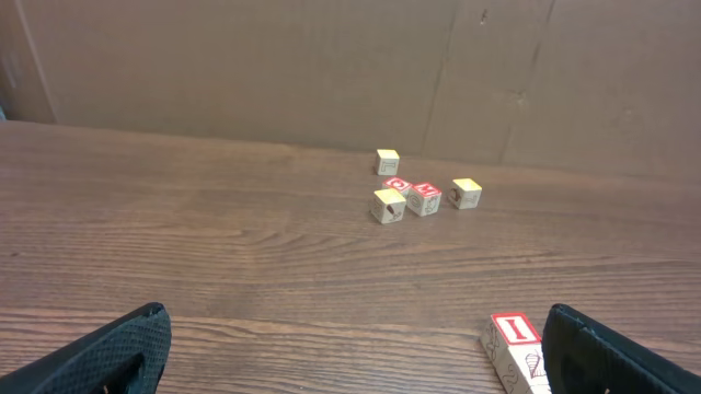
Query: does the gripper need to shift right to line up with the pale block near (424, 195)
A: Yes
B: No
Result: A
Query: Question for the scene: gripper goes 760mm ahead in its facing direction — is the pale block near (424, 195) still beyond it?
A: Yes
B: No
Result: B
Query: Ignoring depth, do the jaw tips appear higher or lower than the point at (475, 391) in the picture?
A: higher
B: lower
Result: A
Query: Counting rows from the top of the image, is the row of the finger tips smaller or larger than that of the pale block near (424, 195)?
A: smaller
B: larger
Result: B
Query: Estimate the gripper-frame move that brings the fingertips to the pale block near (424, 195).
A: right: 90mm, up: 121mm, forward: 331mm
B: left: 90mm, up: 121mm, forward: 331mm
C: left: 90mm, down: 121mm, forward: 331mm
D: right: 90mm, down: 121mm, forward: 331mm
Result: D
